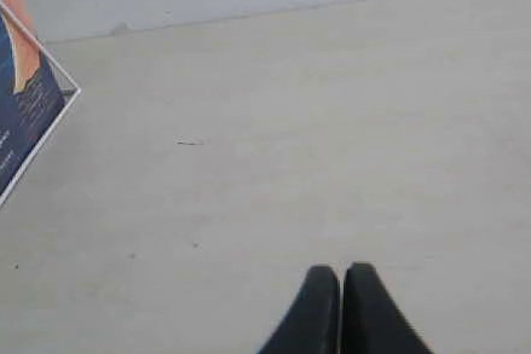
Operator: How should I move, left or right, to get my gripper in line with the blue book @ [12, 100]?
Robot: left
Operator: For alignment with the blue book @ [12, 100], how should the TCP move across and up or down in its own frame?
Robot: left: 25.0 centimetres, down: 5.5 centimetres
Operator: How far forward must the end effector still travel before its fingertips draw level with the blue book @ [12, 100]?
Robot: around 34.5 centimetres
